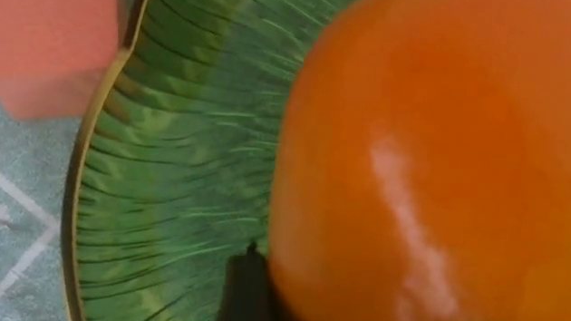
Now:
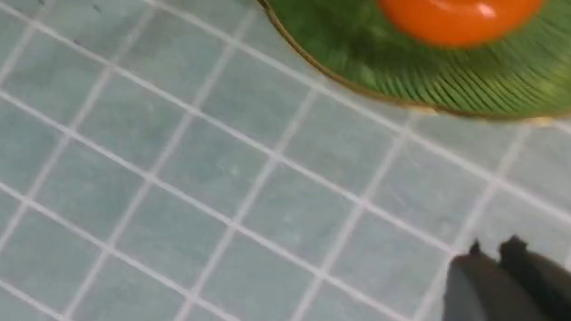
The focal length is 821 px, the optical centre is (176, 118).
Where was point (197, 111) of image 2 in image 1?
out of view
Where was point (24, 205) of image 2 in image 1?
out of view
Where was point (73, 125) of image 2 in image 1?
out of view
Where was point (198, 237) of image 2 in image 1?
out of view
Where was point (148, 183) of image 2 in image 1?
out of view
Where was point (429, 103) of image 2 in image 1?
out of view
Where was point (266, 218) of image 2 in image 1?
out of view
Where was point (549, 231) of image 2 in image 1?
out of view
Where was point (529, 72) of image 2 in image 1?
out of view
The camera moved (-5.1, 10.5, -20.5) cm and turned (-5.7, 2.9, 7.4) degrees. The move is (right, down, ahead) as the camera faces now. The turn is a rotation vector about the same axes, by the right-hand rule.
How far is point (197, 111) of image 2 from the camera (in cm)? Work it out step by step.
In image 1: out of view, so can't triangulate
Depth: about 41.1 cm
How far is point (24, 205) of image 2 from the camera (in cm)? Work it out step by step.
In image 1: out of view, so can't triangulate
Depth: about 41.0 cm
